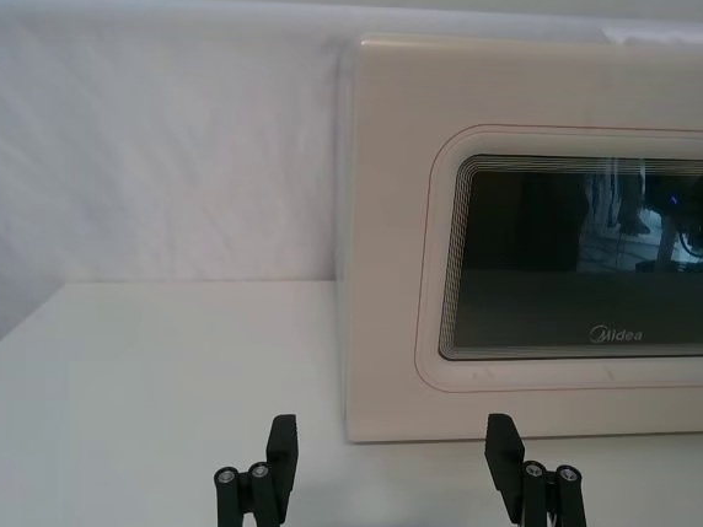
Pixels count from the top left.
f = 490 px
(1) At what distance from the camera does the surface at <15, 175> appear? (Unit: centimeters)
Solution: 50.9 centimeters
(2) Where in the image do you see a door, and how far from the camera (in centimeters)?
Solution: <391, 214>, 25.0 centimeters
